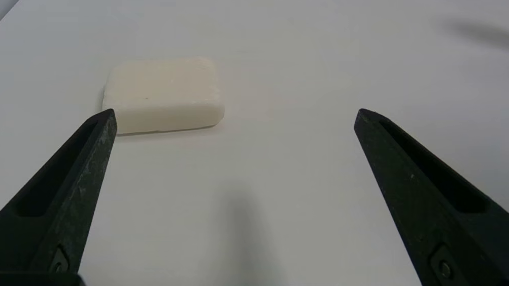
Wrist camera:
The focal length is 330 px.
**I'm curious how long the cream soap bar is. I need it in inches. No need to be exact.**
3

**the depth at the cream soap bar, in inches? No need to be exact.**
9

